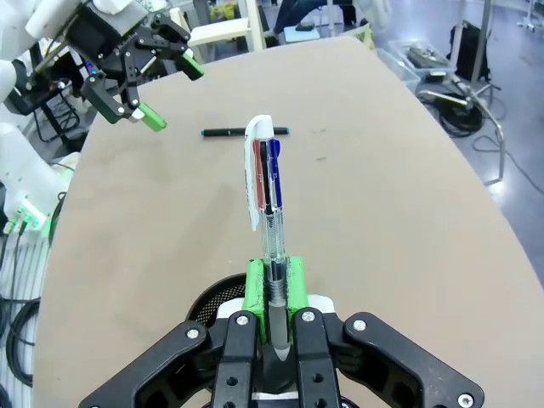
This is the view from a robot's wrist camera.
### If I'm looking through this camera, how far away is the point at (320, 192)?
The point at (320, 192) sits about 34.8 centimetres away.

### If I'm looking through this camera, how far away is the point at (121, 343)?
The point at (121, 343) sits about 27.2 centimetres away.

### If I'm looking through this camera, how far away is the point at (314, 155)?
The point at (314, 155) sits about 38.5 centimetres away.

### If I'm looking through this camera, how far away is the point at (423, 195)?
The point at (423, 195) sits about 32.3 centimetres away.

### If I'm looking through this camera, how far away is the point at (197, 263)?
The point at (197, 263) sits about 31.8 centimetres away.

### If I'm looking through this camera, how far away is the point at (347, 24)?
The point at (347, 24) sits about 223.6 centimetres away.

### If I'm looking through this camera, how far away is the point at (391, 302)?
Estimated at 26.1 centimetres.

